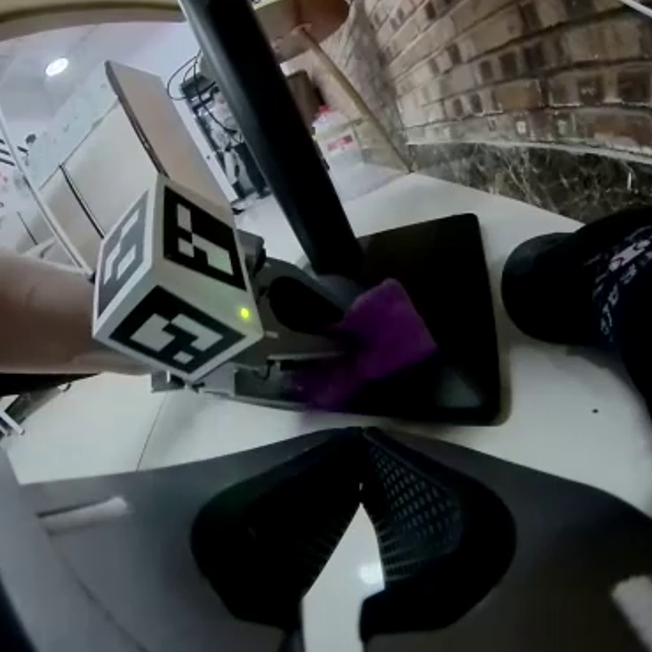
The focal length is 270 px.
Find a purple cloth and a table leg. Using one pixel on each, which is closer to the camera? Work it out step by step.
Purple cloth: at (386, 330), depth ≈ 22.6 cm
Table leg: at (323, 60), depth ≈ 78.6 cm
Depths: 22.6 < 78.6
Answer: purple cloth
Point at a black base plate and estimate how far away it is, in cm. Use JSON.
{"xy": [436, 258], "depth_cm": 36.7}
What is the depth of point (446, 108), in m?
0.596
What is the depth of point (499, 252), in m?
0.383
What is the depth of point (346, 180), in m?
1.481
